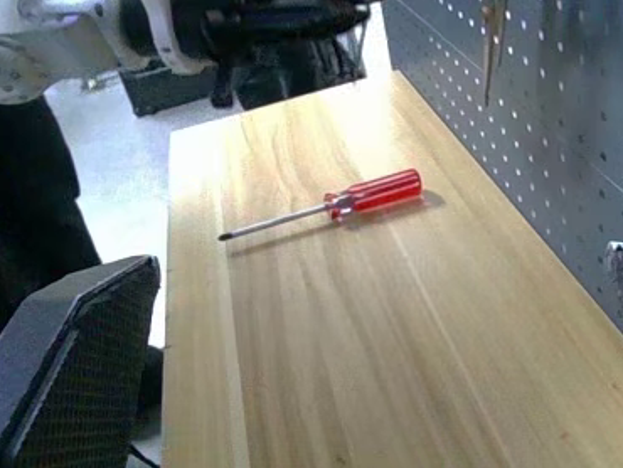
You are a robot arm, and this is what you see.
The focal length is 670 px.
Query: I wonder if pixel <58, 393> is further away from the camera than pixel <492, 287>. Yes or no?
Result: No.
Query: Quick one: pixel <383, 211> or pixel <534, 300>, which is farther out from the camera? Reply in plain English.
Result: Of pixel <534, 300> and pixel <383, 211>, the one sitting further away is pixel <383, 211>.
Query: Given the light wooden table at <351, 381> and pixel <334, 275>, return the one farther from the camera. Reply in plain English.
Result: Seen from the camera, of the light wooden table at <351, 381> and pixel <334, 275> the further one is pixel <334, 275>.
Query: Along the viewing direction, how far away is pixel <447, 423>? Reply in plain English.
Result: Relative to the camera, pixel <447, 423> sits at a depth of 37.5 cm.
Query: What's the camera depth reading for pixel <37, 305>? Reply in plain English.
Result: The depth of pixel <37, 305> is 7.8 cm.
